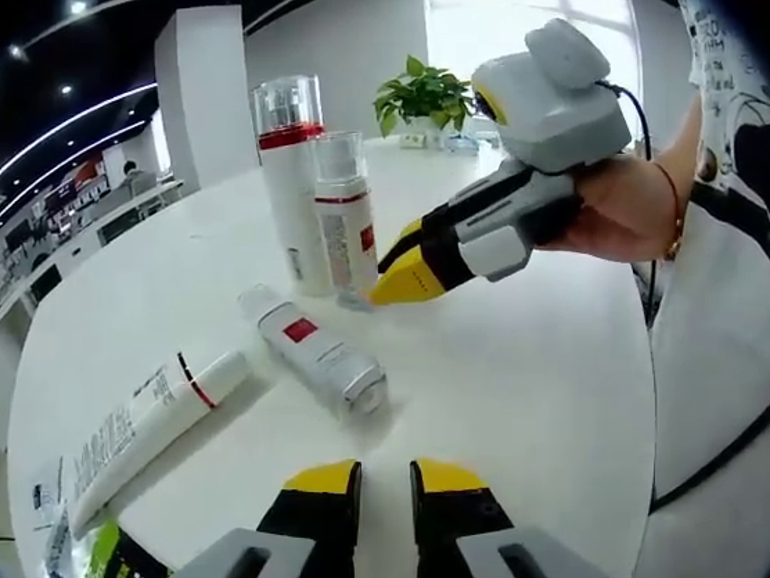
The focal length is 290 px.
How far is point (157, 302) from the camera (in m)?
0.25
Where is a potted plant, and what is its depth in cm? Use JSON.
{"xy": [423, 97], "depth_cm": 77.5}
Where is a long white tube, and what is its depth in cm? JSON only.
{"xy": [153, 420], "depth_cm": 11.6}
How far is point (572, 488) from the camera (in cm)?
10.0
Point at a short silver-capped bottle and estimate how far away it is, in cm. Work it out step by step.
Position in the image: (312, 348)
Edge pixels: (293, 370), (332, 331)
Span in pixels = sqrt((332 - 293)^2 + (370 - 331)^2) = 55 px
True span ≈ 2.9 cm
Depth = focal length * true span / span in pixels = 290 * 2.9 / 55 = 15.3 cm
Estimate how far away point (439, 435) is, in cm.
13.3
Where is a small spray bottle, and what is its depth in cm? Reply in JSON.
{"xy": [342, 216], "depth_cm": 16.2}
